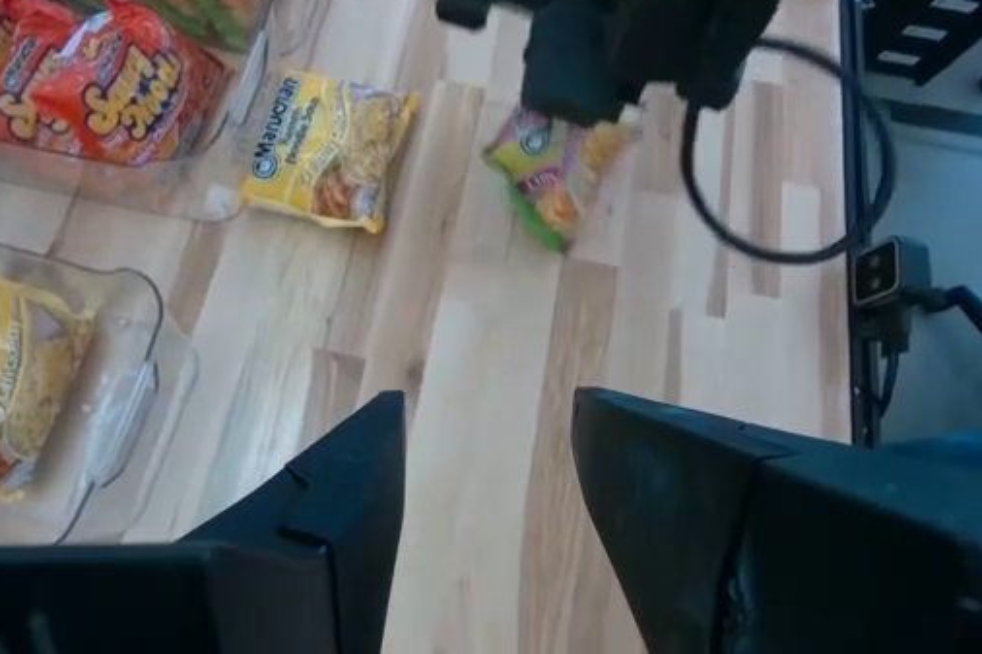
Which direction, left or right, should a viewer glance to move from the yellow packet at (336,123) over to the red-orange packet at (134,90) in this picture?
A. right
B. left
B
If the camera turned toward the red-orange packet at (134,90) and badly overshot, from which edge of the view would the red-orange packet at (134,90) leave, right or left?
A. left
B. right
B
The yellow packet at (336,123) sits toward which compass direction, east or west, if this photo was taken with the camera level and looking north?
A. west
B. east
A
